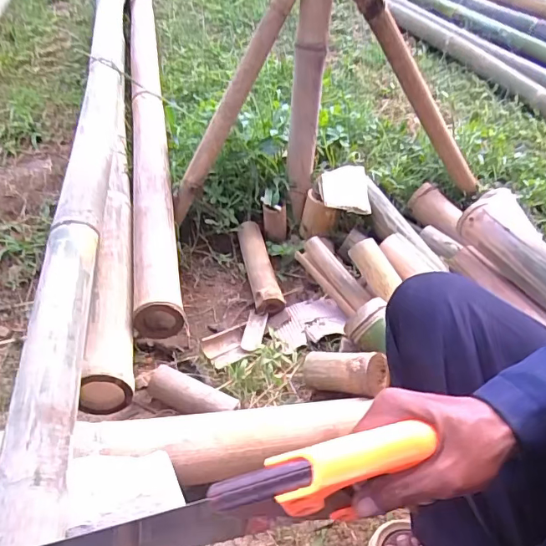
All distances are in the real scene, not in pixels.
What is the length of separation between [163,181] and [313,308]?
1.242 feet

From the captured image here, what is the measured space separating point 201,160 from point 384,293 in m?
0.416

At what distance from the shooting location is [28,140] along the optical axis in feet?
3.801

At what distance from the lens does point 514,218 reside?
2.468 ft

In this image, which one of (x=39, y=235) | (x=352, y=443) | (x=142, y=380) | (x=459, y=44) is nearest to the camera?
(x=352, y=443)

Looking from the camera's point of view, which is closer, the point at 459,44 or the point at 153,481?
the point at 153,481

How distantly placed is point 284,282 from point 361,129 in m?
0.455

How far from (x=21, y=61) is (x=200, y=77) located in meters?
0.547

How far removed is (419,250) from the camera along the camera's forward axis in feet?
2.827

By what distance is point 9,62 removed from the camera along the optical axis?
1.475m

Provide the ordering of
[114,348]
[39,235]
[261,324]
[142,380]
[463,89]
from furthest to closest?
[463,89] → [39,235] → [261,324] → [142,380] → [114,348]

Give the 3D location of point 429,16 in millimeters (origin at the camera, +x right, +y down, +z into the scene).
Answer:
(562, -908, 1760)

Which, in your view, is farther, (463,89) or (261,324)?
(463,89)

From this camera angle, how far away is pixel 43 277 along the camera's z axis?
590 millimetres

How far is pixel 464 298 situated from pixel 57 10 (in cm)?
190.9

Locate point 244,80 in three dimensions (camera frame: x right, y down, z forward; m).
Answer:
(-0.046, -0.316, 0.822)

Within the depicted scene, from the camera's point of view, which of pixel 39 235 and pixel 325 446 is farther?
pixel 39 235

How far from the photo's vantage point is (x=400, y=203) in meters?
1.079

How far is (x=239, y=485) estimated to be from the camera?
28.9 centimetres

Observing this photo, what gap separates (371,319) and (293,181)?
0.380 metres

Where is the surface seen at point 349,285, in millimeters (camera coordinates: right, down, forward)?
(141, 25, 864)

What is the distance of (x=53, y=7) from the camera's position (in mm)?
1850

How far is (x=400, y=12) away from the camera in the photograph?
1.786 meters
